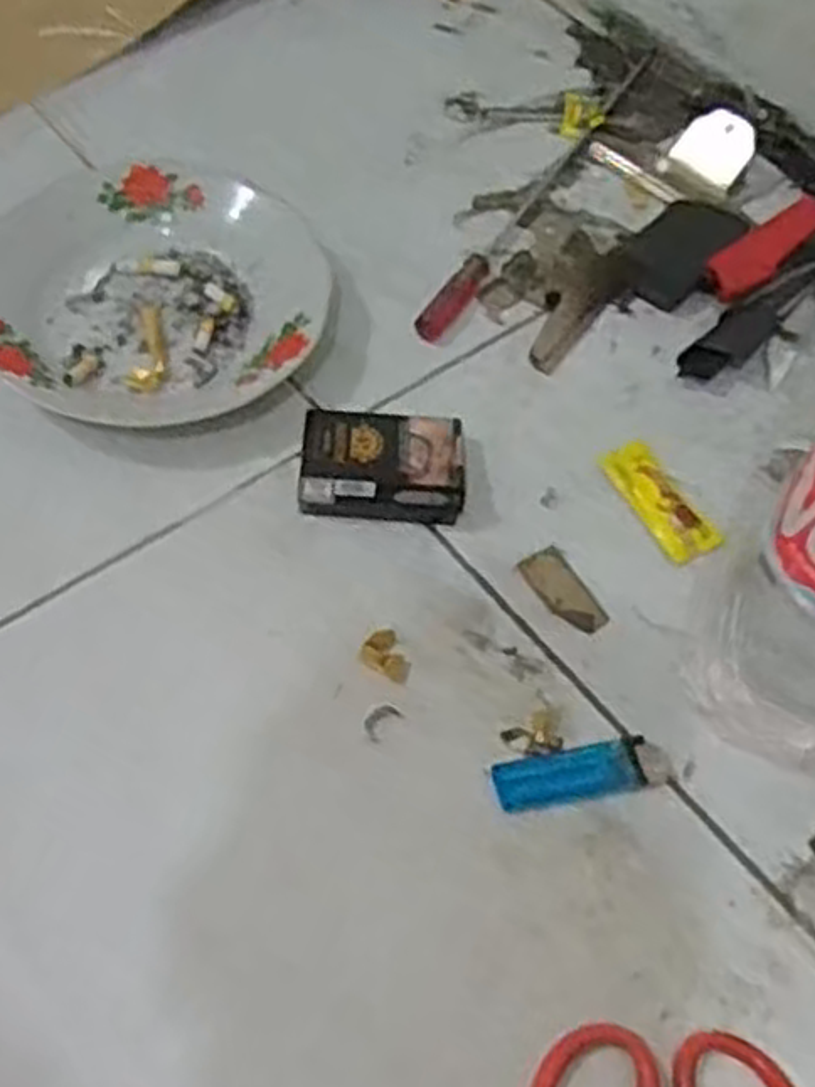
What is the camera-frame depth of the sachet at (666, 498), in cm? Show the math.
Edges: (614, 448), (704, 555)
True span across the view ≈ 7.8 cm
Apparent span = √((704 - 614)² + (555 - 448)²) = 140 px
Focal length ≈ 1160 px
Depth = focal length · true span / apparent span = 1160 · 7.8 / 140 = 64.6 cm
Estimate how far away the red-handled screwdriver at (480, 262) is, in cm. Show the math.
Edges: (652, 51), (422, 338)
True span across the view ≈ 25.1 cm
Apparent span = √((652 - 422)² + (338 - 51)²) = 368 px
Depth = focal length · true span / apparent span = 1160 · 25.1 / 368 = 79.1 cm
